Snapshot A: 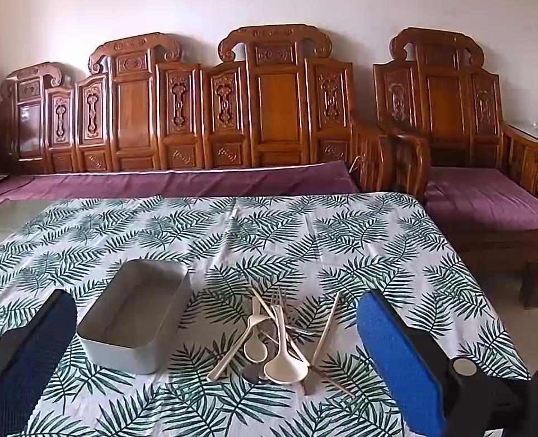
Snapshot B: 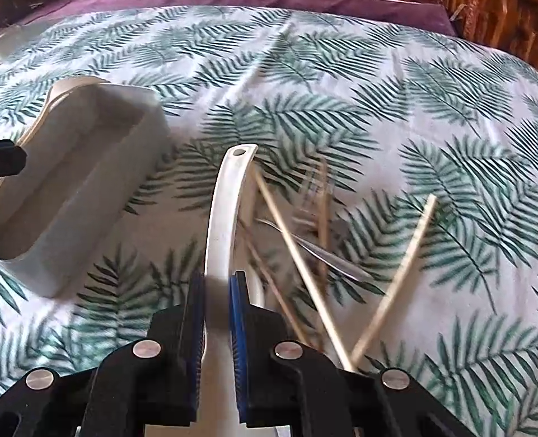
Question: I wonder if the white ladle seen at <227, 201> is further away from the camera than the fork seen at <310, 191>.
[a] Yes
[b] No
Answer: b

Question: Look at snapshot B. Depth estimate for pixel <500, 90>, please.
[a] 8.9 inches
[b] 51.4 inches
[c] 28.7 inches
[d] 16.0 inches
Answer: d

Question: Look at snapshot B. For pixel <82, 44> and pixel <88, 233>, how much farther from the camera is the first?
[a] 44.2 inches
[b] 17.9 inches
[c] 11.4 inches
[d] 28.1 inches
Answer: c

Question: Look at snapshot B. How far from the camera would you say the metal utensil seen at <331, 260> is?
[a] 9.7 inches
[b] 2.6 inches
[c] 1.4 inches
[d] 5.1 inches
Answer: a

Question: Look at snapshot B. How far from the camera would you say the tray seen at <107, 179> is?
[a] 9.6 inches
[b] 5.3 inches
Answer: a

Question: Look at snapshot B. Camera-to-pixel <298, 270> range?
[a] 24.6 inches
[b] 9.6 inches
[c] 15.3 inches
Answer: b

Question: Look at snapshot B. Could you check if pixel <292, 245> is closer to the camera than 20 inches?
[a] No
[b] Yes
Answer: b

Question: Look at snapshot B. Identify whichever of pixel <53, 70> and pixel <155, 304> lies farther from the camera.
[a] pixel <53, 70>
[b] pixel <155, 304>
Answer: a

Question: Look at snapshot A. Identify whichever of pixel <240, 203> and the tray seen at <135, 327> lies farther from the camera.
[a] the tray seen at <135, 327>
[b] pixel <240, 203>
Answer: b

